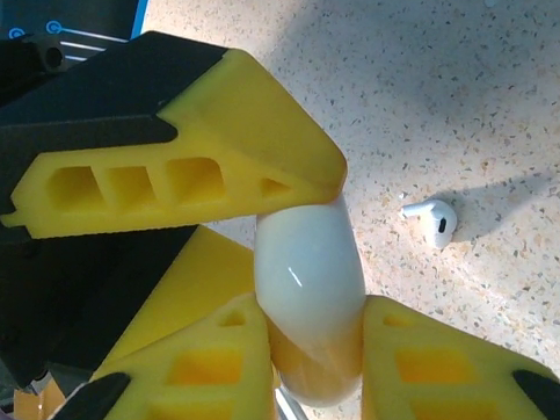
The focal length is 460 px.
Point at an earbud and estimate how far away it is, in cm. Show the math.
Position in the image: (435, 217)
Opposite edges: (419, 202), (451, 237)
Span in the image = √((451 - 419)² + (237 - 202)²) = 47 px
True span ≈ 2.3 cm
Depth = focal length × true span / span in the image = 460 × 2.3 / 47 = 22.5 cm
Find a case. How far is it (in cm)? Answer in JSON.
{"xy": [308, 277], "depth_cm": 8.2}
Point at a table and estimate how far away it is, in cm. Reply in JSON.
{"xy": [496, 45], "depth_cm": 21.3}
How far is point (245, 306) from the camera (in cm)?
8.5
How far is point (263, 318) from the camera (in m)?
0.082
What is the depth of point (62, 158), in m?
0.084
